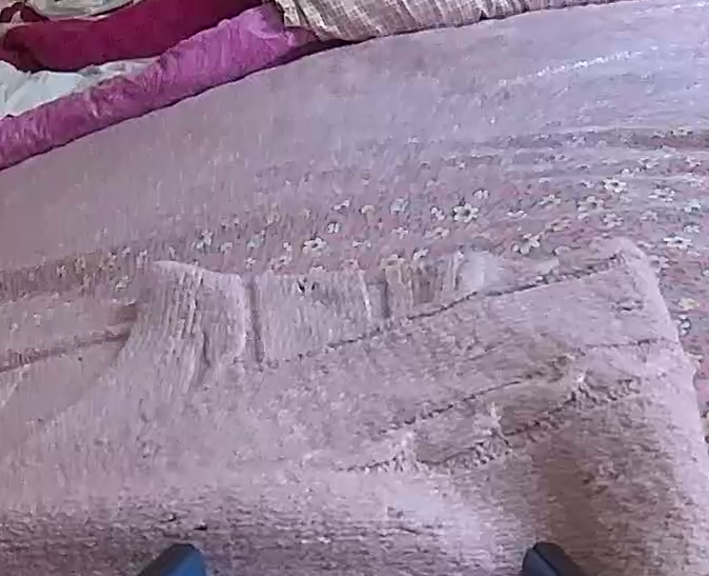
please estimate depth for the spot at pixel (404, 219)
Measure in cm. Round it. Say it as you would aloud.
Thirty-five centimetres.

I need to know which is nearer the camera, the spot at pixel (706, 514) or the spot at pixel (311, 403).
The spot at pixel (706, 514).

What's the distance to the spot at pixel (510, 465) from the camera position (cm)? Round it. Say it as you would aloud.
Seventeen centimetres.

